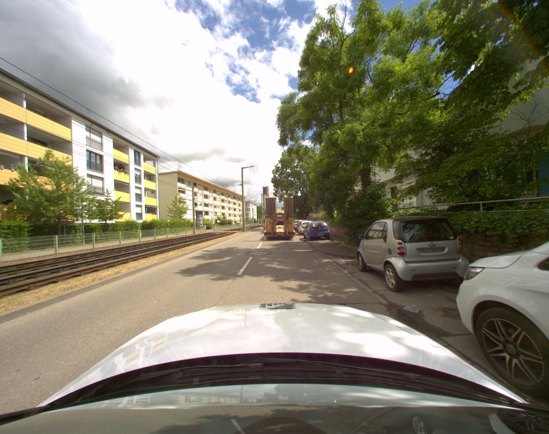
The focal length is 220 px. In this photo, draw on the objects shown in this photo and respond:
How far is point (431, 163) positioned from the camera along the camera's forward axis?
278 inches

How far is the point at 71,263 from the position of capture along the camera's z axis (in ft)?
33.5

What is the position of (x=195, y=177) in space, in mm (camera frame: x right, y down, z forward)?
(-22424, -10901, 61800)

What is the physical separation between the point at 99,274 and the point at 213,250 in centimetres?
550

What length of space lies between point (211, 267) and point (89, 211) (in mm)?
19046

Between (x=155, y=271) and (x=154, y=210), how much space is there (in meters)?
35.7

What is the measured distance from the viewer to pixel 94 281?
19.1ft

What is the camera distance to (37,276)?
7405mm

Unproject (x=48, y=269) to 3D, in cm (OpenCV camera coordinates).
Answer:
(-806, 184, 776)

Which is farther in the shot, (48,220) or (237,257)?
(48,220)

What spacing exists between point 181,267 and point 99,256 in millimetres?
7801

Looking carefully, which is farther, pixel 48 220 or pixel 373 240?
pixel 48 220

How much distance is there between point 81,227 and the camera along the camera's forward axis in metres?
21.5

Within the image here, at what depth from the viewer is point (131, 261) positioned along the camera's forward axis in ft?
33.3

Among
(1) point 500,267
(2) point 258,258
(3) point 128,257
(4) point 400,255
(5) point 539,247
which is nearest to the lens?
(5) point 539,247

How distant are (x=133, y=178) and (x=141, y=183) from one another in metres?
1.98

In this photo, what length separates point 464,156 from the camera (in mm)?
5815

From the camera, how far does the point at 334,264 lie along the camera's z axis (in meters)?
7.48

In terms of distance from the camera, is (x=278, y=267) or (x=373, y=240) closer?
(x=373, y=240)

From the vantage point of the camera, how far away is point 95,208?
72.4ft

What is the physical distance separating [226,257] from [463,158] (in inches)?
340

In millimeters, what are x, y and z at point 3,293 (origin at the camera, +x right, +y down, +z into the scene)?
(-6603, 1853, 5301)

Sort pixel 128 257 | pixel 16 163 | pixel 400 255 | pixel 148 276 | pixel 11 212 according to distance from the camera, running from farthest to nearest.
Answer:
pixel 16 163, pixel 11 212, pixel 128 257, pixel 148 276, pixel 400 255
